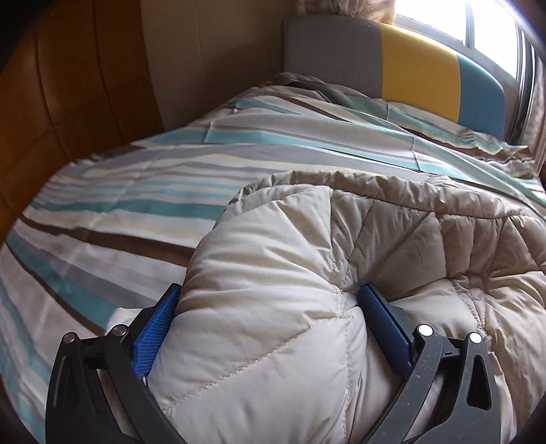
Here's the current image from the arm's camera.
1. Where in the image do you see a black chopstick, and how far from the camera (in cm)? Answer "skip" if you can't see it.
skip
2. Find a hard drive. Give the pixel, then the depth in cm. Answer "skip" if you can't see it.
skip
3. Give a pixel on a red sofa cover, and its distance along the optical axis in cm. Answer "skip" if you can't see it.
skip
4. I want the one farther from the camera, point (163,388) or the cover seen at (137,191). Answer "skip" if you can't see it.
Between point (163,388) and the cover seen at (137,191), the more distant from the lens is the cover seen at (137,191).
